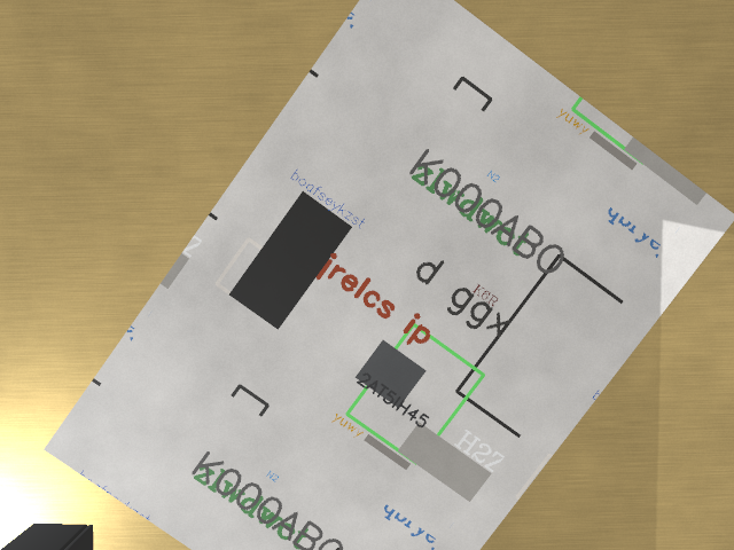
Prompt: Give the depth of the spot at pixel (275, 173) relative to the camera. Answer in mm.
Response: Around 263 mm

Prompt: Between the spot at pixel (446, 322) and the spot at pixel (15, 20), how far is it, in mm?
Response: Around 252 mm

Prompt: In this picture, how far from the camera is the spot at pixel (446, 322), in mm?
Response: Around 269 mm

Prompt: Find the depth of the spot at pixel (679, 219). Answer in mm.
Response: Around 266 mm

Prompt: Estimate, in the real 3D scene, the distance from the spot at pixel (1, 398) to the spot at pixel (687, 320). Answer in mm.
Response: Around 344 mm

